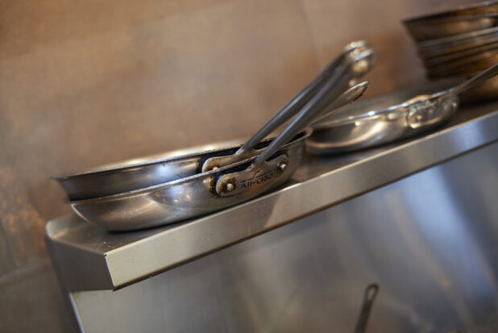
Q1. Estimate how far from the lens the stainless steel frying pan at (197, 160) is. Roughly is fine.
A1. 88 centimeters

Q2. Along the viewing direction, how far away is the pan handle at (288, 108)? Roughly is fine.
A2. 81 centimeters

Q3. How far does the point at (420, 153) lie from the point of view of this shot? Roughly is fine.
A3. 105 centimeters

